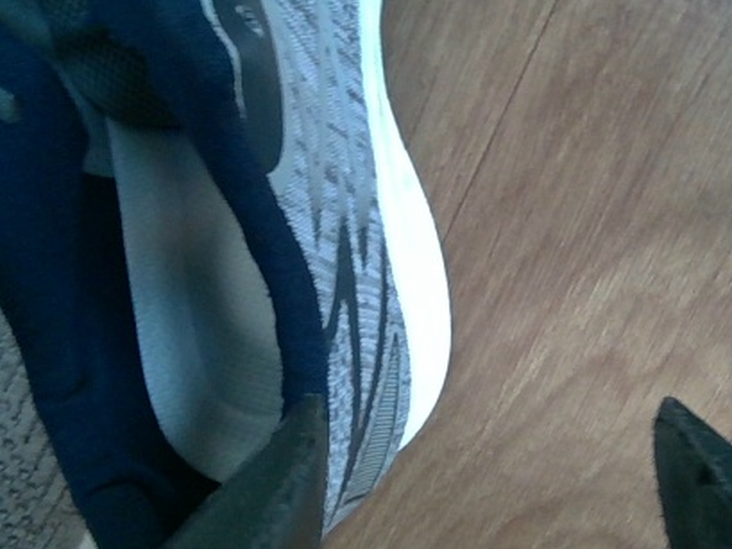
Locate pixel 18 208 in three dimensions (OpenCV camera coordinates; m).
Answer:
(-0.053, -0.010, 0.113)

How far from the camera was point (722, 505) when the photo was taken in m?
0.07

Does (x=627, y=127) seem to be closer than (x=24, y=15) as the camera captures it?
No

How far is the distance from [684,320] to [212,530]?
0.17 m

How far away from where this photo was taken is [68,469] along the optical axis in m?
0.13

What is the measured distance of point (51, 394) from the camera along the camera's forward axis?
12.6 cm

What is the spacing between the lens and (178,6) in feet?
0.32

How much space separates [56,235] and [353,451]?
6.5cm

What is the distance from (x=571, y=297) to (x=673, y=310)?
3.0 cm

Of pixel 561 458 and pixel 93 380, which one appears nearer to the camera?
pixel 93 380

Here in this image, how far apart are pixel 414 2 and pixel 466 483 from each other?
0.477 ft

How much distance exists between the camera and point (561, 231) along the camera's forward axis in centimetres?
20.2

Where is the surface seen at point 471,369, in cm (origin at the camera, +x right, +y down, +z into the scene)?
(3.2, 2.9, 21.6)

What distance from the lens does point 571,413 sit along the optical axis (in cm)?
21.4

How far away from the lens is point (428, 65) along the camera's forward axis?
19.7 cm

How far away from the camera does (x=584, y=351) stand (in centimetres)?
20.9

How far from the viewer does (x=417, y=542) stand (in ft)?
0.76

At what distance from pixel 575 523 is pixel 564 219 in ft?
0.32

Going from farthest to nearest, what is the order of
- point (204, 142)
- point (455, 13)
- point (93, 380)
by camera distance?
point (455, 13) > point (93, 380) > point (204, 142)

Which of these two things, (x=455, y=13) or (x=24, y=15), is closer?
(x=24, y=15)

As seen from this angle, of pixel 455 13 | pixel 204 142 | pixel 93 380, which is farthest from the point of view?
pixel 455 13

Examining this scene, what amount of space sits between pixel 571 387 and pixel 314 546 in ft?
0.45

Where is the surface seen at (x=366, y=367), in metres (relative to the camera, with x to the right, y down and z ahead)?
(0.000, 0.018, 0.138)
